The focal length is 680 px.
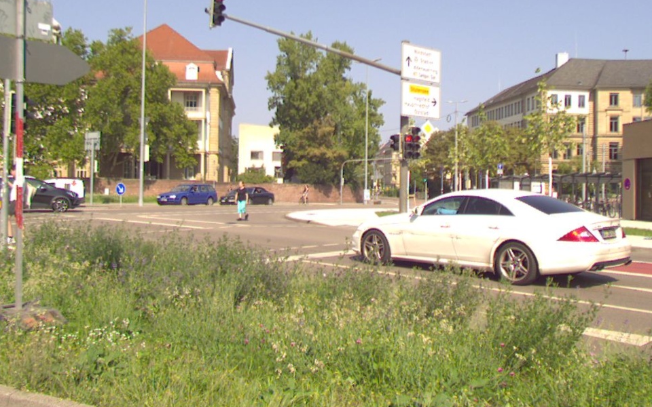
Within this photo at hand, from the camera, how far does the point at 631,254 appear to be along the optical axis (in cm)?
1017

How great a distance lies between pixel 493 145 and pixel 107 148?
2097 inches

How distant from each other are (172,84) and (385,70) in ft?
197

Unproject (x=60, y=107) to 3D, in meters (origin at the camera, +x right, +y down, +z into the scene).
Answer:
(-29.10, -10.22, 73.09)

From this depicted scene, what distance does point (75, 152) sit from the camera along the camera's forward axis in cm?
7234

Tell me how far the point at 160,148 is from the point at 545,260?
70.2 m

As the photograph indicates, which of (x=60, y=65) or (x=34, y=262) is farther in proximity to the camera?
(x=34, y=262)

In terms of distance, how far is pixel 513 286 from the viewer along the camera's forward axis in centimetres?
1010

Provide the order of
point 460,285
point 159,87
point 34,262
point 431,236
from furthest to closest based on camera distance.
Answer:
1. point 159,87
2. point 431,236
3. point 460,285
4. point 34,262

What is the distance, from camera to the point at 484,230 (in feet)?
34.9

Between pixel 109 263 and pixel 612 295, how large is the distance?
21.9ft

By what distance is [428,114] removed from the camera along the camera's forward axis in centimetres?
2299

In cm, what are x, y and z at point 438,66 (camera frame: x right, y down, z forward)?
(386, -459, 2326)

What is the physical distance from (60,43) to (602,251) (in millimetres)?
7561

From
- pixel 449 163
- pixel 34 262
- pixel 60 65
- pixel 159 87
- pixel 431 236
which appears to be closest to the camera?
pixel 60 65

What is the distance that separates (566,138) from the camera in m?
25.6

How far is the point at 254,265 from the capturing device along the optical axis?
7135mm

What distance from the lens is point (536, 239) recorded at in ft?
32.9

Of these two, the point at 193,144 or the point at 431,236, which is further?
the point at 193,144

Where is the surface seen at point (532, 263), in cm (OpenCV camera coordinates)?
(301, 85, 1005)

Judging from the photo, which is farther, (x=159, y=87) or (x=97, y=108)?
(x=159, y=87)

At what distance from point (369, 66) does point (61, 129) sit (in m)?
57.9

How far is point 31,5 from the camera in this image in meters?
5.58
